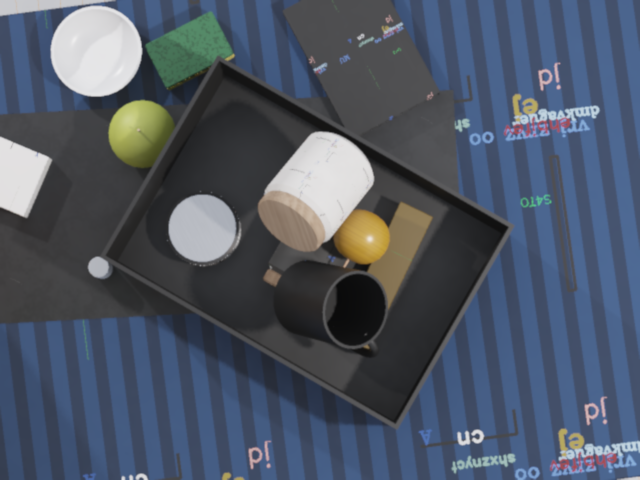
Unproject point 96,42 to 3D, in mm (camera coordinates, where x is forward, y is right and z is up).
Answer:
(2360, -262, 231)

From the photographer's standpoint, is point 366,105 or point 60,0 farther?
point 60,0

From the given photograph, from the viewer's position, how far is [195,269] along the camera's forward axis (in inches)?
92.27

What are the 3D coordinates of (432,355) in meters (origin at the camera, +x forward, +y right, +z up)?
(2.293, 0.128, -0.132)

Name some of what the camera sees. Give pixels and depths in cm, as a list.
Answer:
- cylinder [100,268]: 231.2 cm
- sponge [189,50]: 233.7 cm

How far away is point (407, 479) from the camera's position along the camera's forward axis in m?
2.329

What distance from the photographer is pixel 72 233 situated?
2.351 meters

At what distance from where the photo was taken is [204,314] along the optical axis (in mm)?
2223

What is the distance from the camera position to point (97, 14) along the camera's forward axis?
234.9 cm

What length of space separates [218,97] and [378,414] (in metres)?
0.426

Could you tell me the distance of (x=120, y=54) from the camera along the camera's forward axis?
2.359 meters

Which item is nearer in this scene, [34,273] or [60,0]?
[34,273]

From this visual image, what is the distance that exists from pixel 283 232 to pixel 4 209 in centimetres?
36.5

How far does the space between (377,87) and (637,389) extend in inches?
18.16

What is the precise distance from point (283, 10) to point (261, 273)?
1.007ft

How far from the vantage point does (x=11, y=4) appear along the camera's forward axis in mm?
3186

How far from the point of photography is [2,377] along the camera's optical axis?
7.690ft
